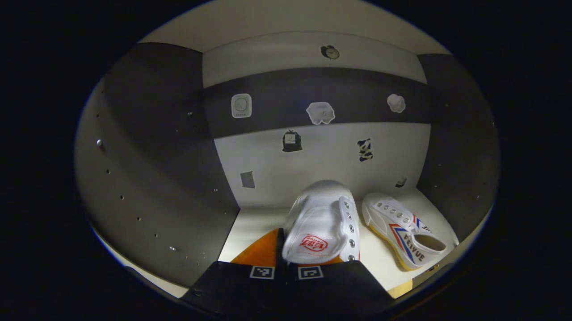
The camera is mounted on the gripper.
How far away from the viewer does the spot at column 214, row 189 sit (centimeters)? 23.1
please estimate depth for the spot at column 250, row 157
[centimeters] 25.8
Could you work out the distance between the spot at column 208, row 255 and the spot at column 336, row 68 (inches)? 16.0
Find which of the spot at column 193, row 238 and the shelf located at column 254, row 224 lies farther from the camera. shelf located at column 254, row 224
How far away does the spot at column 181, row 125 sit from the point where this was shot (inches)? 6.2
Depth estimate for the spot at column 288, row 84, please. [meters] 0.197
